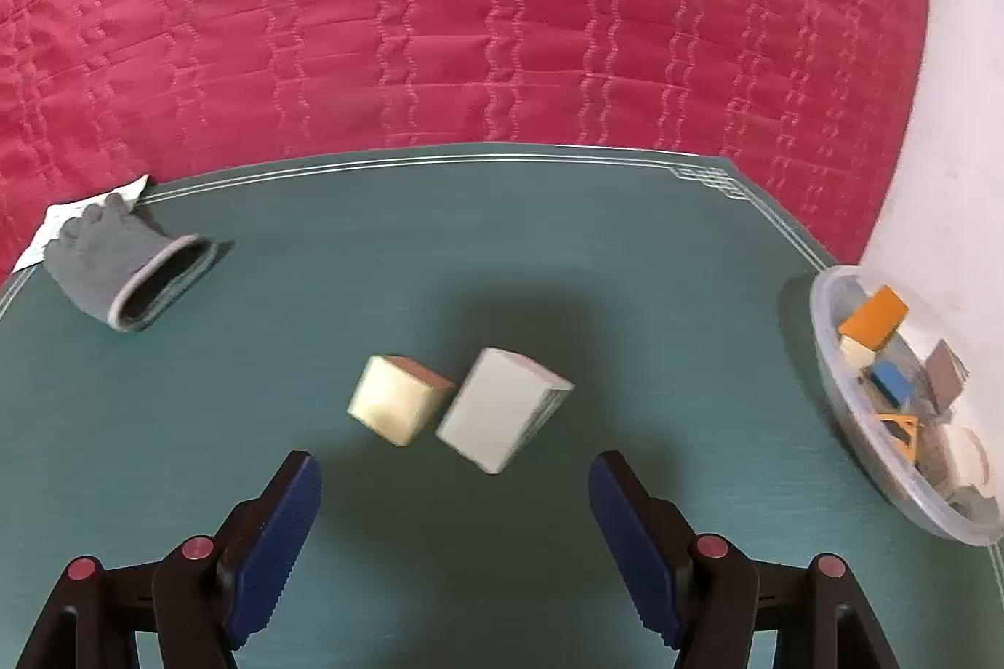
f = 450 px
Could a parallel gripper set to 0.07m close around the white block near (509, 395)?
Yes.
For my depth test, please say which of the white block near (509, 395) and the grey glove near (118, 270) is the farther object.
The grey glove.
